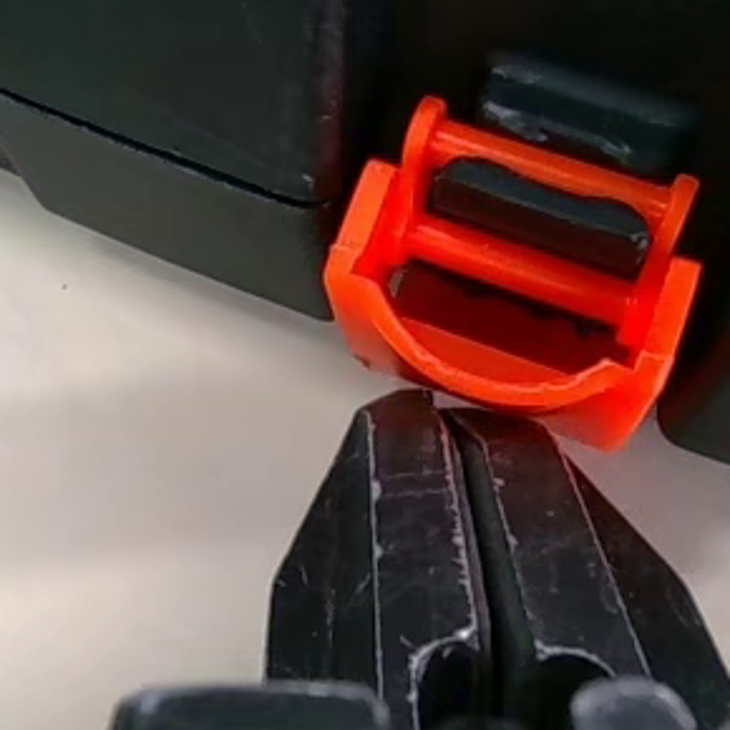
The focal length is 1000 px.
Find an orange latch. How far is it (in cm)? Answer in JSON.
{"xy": [502, 323], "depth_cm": 8.7}
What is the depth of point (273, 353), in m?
0.114
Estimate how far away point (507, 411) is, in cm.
8.7
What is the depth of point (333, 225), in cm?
9.2
